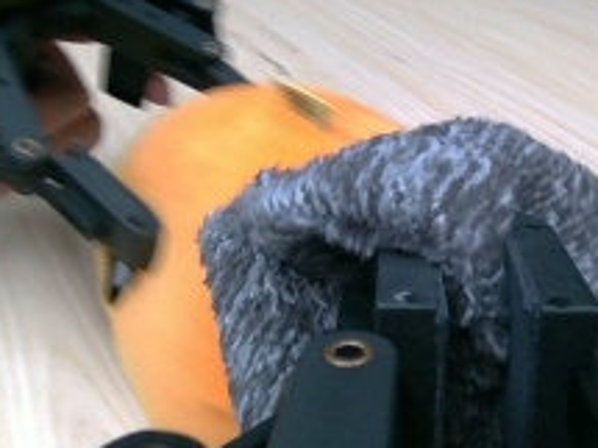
<question>Tell me the distance from the viewpoint to the grey fabric at pixel (465, 198). I need it in inches. Leave out the unit.</question>
<answer>3.5</answer>
<question>From this vantage point, how far off is the orange toy at pixel (179, 240) (inches)? Leave out the unit.</question>
<answer>6.9</answer>
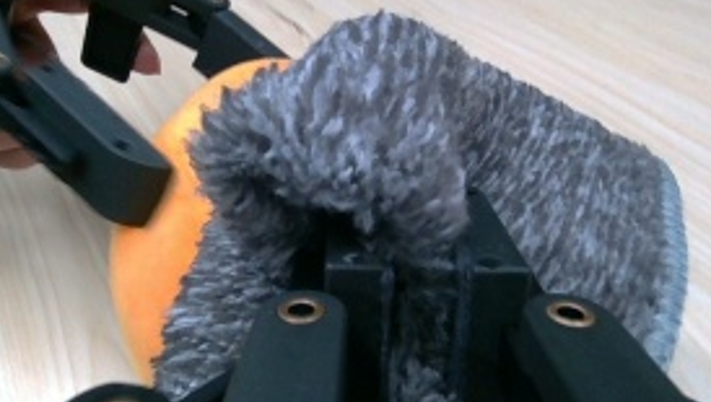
<question>Tell me the distance from the viewpoint to the grey cloth at pixel (419, 180). I need it in inches. Leave out the unit.</question>
<answer>3.0</answer>
<question>From this vantage point, how far off is the spot at pixel (299, 268) (inches)? Leave out the unit.</question>
<answer>3.4</answer>
